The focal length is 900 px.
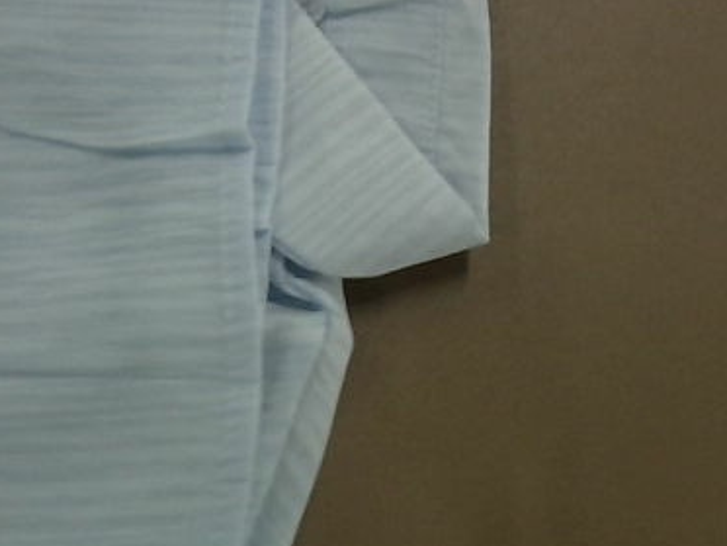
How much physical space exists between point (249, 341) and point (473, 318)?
56 millimetres

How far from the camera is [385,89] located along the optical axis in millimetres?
231

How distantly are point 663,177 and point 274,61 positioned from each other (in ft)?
0.344

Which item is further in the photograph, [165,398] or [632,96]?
[632,96]

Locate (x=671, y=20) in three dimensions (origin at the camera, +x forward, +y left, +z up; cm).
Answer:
(24.9, -8.4, 6.9)

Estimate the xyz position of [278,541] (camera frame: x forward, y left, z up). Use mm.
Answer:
(203, 19, -61)

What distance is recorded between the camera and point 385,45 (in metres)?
0.235

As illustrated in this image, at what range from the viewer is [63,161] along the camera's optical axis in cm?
21.5

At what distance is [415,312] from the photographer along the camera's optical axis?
22.2 cm

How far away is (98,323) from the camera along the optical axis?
0.677 feet

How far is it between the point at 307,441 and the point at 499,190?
0.262 feet

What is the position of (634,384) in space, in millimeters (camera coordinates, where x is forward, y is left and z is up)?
(223, -67, -28)

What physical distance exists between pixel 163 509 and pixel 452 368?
7.5 centimetres

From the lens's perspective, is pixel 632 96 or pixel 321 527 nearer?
pixel 321 527

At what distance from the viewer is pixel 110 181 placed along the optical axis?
215 mm

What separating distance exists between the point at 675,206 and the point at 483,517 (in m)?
0.095

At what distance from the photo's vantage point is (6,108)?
217 millimetres

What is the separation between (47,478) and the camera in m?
0.197

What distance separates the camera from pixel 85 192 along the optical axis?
21.4 centimetres

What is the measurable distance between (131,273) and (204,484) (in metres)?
0.051
